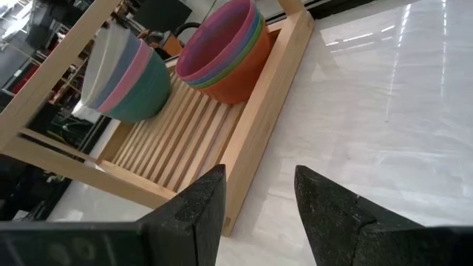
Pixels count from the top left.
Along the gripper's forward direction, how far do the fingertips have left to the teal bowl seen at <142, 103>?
about 0.300 metres
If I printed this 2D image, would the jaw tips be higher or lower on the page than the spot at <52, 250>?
higher
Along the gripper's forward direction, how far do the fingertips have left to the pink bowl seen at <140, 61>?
about 0.301 metres
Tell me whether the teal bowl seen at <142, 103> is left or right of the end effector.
left
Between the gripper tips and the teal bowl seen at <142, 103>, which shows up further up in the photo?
the teal bowl seen at <142, 103>
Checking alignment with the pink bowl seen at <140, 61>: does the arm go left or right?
left
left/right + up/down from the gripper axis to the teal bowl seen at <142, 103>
left by 0.176 metres, then down by 0.036 metres
